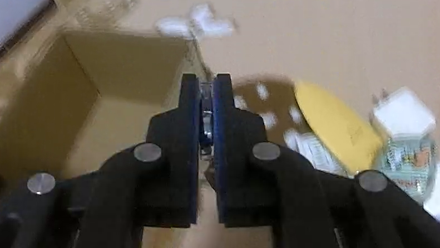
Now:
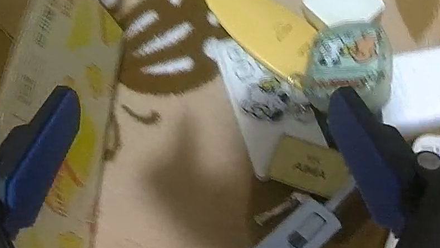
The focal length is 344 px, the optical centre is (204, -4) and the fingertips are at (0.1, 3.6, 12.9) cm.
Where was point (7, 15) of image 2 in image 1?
[104, 77]
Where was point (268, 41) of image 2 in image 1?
[344, 142]
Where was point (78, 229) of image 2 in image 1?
out of view
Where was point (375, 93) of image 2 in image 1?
[423, 192]
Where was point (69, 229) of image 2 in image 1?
out of view
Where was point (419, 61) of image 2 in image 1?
out of view
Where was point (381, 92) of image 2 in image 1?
[427, 191]
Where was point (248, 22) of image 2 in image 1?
[330, 123]
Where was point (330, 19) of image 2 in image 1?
[394, 130]
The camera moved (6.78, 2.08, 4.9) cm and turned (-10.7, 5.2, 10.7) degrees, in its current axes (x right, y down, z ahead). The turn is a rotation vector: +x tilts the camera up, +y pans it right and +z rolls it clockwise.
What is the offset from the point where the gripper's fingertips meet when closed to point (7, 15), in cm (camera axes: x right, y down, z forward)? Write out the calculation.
Same point in image 1: (104, 77)
Lens distortion: too large to triangulate
Depth by eye ≈ 30.0 cm
Right of the camera ≈ -19.5 cm
Down from the camera ≈ 1.9 cm
From the fingertips = (right, down, depth) - fingertips = (-19.5, 1.9, 30.0) - (0.1, 3.6, 12.9) = (-19.6, -1.7, 17.1) cm
Between the fingers? no
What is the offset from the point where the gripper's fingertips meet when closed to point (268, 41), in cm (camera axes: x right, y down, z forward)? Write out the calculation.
Same point in image 1: (344, 142)
Lens distortion: too large to triangulate
Depth by eye ≈ 24.0 cm
Right of the camera = (x - centre x) × depth / focal length = (268 - 204) × 24.0 / 344 = 4.5 cm
Down from the camera = (y - centre y) × depth / focal length = (41 - (-4)) × 24.0 / 344 = 3.1 cm
From the fingertips = (right, down, depth) - fingertips = (4.5, 3.1, 24.0) - (0.1, 3.6, 12.9) = (4.4, -0.5, 11.1) cm
Between the fingers? no
